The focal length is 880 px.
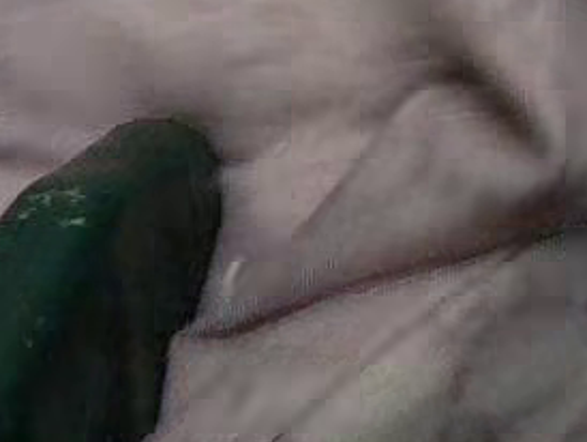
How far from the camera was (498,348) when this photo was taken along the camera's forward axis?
8.1 cm

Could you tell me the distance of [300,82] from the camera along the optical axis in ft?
0.32

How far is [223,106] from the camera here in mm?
101

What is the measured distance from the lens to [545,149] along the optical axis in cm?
7.4

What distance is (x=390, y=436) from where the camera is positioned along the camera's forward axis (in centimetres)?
7.9

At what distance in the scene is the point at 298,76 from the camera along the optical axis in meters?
0.10

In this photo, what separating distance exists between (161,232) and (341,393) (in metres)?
0.02

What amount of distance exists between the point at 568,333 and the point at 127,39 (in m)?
0.06

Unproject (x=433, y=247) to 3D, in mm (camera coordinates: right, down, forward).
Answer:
(13, 3, 82)

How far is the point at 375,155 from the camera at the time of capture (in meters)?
0.09

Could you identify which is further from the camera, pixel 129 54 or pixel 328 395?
pixel 129 54

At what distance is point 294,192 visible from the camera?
9.8cm

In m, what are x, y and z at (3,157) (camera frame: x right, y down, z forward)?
(-0.034, -0.008, 0.109)

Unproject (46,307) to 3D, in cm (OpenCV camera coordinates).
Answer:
(-1.8, 0.6, 6.8)

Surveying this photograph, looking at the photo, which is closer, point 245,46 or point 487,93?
point 487,93

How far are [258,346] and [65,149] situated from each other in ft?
0.12

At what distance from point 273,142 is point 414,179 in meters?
0.02

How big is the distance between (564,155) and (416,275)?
0.063 ft

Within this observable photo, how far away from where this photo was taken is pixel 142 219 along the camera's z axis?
0.08m

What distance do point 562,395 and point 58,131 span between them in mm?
64
